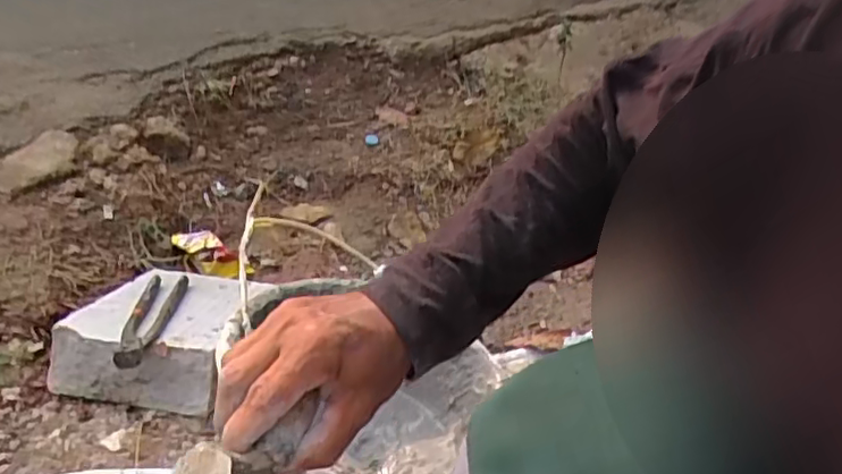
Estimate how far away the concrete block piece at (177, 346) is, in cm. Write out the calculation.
Edge pixels: (50, 331), (222, 331)
True size ≈ 20.9 cm
Size in the image = 222 - 50 = 172 px
Focal length ≈ 680 px
Depth = focal length * true size / size in the image = 680 * 20.9 / 172 = 82.6 cm
